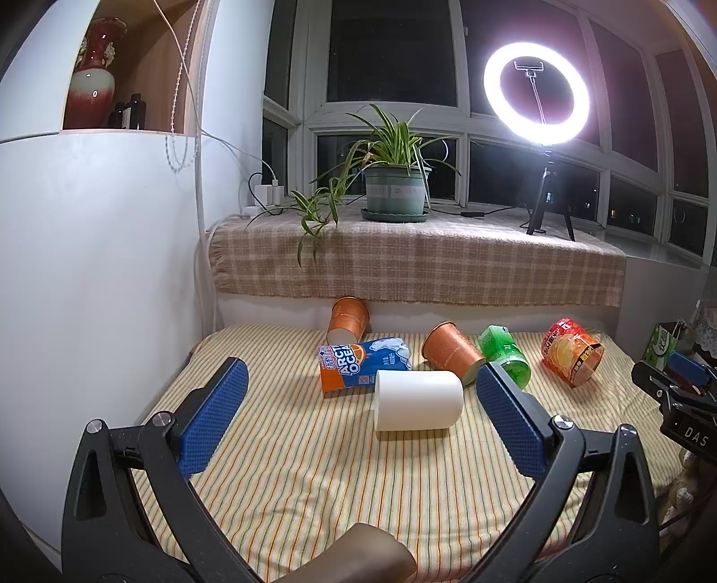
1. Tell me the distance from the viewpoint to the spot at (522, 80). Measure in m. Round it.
0.41
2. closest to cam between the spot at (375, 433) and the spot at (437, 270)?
spot at (375, 433)
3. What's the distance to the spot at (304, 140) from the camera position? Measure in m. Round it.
1.05
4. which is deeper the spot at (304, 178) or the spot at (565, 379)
spot at (304, 178)
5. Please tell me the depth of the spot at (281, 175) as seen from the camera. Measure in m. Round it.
1.07
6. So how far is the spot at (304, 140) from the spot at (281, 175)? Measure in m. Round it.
0.18
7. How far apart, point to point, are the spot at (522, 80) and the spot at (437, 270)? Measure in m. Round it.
0.50
